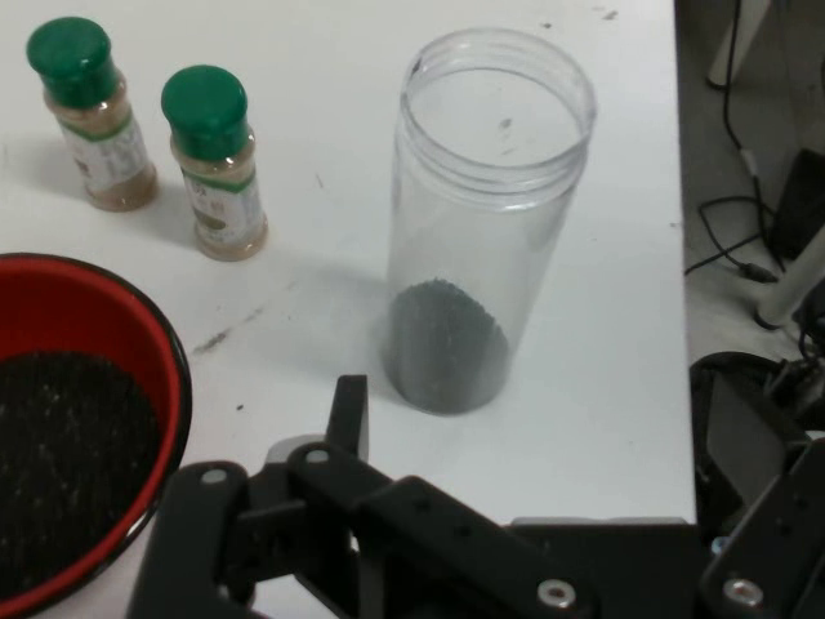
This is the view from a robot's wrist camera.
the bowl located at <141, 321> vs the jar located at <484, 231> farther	bowl
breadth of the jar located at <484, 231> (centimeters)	6
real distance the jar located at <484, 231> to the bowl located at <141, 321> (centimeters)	16
